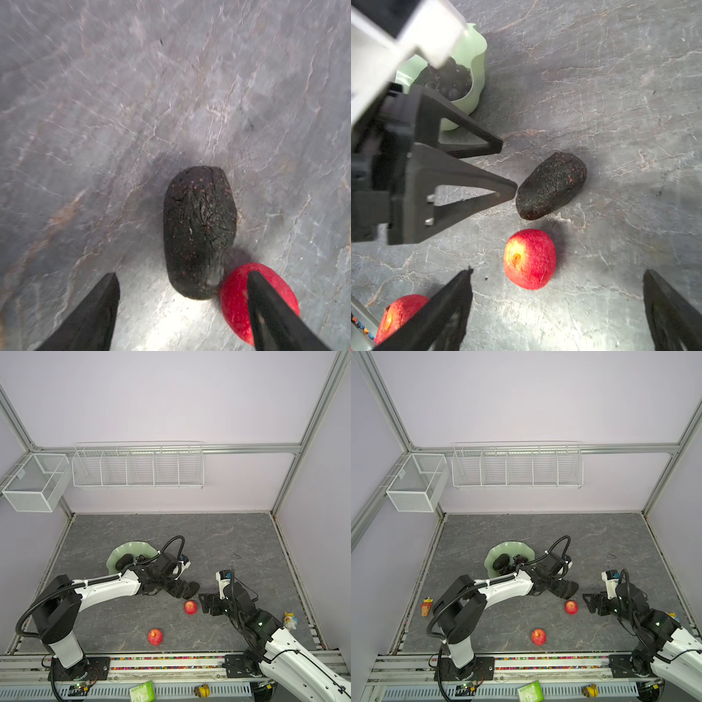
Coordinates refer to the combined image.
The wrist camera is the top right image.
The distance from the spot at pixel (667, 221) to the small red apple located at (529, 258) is 5.2 in.
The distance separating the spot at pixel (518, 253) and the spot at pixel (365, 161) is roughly 5.0 in.
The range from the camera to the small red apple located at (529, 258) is 7.1 in.
